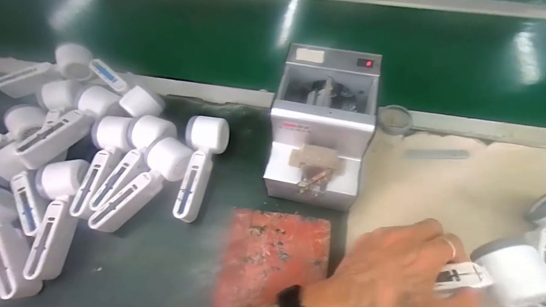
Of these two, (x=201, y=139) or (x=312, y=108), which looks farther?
(x=201, y=139)

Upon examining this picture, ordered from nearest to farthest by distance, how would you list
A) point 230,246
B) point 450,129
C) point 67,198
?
point 230,246
point 67,198
point 450,129

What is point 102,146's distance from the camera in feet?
1.433

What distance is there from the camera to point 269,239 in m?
0.361

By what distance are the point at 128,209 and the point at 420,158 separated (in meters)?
0.455

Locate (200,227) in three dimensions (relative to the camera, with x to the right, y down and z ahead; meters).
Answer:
(-0.110, 0.114, 0.425)

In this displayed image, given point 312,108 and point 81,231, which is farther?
point 81,231

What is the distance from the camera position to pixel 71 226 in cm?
39.5

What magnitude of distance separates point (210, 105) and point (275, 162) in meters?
0.206

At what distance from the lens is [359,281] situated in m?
0.242

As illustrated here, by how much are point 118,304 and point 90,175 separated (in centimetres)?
18.6

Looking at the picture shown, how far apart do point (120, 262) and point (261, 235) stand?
0.213 meters

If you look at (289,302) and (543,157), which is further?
(543,157)

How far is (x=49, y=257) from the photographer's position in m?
0.374

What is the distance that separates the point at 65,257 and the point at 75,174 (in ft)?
0.378

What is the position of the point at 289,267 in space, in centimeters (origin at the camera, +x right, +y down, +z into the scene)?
(2.1, 14.4, 34.6)

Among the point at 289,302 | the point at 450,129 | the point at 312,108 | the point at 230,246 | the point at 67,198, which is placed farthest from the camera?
the point at 450,129

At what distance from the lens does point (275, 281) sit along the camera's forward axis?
0.341 meters

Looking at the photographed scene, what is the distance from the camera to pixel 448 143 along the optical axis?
1.466 feet

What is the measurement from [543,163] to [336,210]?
0.329 metres

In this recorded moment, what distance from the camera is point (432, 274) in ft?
0.755

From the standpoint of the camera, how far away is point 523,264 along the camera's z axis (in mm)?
259

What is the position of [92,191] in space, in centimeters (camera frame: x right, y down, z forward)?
(-25.6, 5.4, 40.2)
